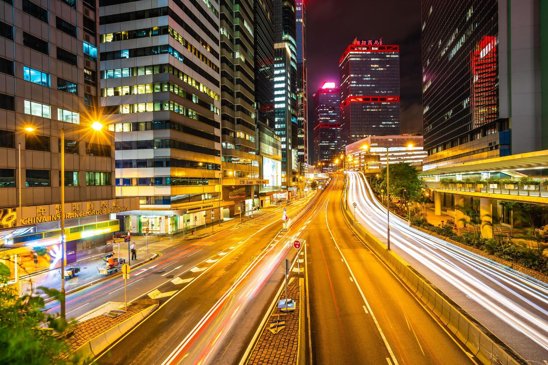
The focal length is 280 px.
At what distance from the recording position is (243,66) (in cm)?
6862

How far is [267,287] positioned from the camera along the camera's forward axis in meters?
20.6

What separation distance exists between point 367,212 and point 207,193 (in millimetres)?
35084

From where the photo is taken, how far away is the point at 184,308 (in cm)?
1709

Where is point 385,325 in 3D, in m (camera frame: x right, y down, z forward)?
(5.90, 7.58, 14.70)

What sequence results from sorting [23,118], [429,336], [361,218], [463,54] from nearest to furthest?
[429,336] → [23,118] → [361,218] → [463,54]

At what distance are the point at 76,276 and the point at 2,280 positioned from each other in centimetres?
2315

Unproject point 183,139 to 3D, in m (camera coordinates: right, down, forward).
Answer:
(-14.35, -6.84, 44.03)

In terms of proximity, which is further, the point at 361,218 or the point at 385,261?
the point at 361,218

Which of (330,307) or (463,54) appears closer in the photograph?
(330,307)

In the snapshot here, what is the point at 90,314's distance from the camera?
16203mm

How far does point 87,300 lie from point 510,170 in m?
51.3

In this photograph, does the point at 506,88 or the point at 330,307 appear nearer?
the point at 330,307

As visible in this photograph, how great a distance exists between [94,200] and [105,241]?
5.40 meters

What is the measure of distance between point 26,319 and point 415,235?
134 feet

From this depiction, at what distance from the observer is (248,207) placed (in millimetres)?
71625

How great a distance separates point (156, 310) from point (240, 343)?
22.1ft

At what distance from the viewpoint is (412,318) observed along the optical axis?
1541cm

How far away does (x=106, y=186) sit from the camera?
31.0m

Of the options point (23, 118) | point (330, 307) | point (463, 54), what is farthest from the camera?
point (463, 54)

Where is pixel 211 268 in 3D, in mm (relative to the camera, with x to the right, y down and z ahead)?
(-5660, 7823, 25141)

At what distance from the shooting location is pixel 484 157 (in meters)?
67.7

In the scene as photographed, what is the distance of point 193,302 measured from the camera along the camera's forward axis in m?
17.9
